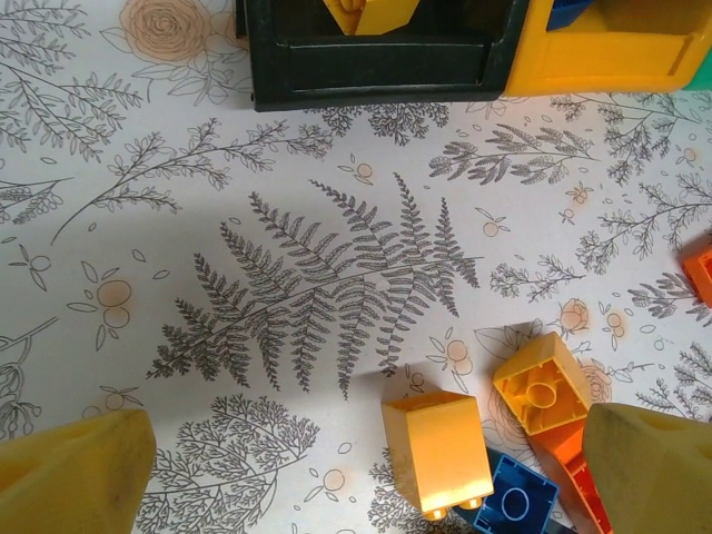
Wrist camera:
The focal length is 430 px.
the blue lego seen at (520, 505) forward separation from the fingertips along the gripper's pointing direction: 5.4cm
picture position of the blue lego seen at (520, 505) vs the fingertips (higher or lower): Lower
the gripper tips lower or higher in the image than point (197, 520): Higher
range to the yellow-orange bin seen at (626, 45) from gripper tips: 23.3cm
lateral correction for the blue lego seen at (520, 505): Right: 6.8cm
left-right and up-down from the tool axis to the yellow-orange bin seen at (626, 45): Right: 13.2cm, then up: 7.9cm
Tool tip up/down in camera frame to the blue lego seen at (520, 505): Down
